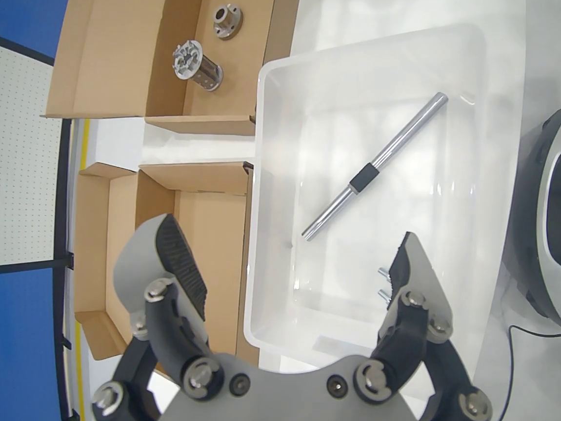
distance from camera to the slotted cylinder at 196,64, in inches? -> 12.2 in
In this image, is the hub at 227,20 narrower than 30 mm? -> nope
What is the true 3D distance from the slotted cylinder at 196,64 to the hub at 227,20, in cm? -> 8.9 cm
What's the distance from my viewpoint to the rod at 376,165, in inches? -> 10.5 in
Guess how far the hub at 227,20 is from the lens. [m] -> 0.327 m
